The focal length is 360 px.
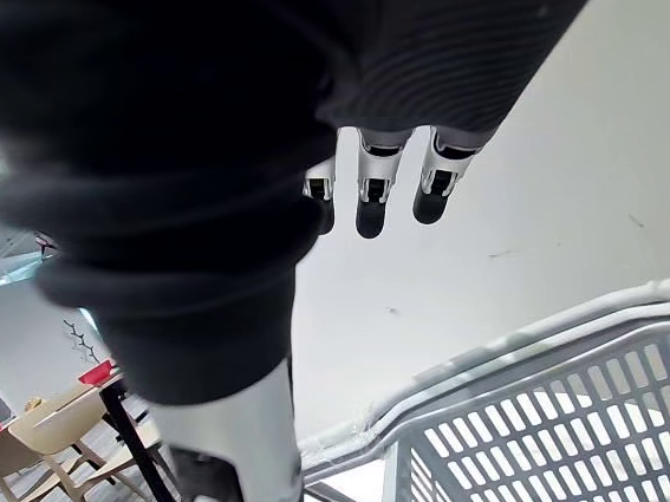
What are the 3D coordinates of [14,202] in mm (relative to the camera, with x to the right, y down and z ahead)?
(-50, -8, 54)

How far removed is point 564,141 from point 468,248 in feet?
0.611

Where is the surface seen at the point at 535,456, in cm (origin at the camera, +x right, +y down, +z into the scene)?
(17.5, 17.9, 31.3)

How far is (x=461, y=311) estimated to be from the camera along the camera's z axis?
0.592m

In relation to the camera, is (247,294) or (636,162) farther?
(636,162)

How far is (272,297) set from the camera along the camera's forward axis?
7.0 cm

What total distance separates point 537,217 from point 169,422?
21.86 inches

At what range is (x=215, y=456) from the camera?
9.2 centimetres

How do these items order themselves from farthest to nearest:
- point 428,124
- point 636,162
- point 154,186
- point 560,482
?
point 636,162 > point 560,482 > point 428,124 > point 154,186

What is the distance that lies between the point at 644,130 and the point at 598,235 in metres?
0.136

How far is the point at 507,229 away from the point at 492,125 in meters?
0.489

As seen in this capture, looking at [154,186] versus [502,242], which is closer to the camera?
[154,186]

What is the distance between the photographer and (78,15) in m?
0.042

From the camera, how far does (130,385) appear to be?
0.074 meters

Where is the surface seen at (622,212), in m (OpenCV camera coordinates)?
(0.371, -0.050, 0.483)

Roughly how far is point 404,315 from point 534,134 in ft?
1.099

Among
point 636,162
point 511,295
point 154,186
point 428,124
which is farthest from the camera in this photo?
point 511,295

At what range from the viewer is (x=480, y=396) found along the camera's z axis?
11.35 inches

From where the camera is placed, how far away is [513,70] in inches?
2.95

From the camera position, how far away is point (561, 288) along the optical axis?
0.531m

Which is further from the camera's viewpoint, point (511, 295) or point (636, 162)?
point (511, 295)

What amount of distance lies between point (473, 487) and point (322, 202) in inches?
11.89

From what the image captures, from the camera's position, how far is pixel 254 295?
6.7cm
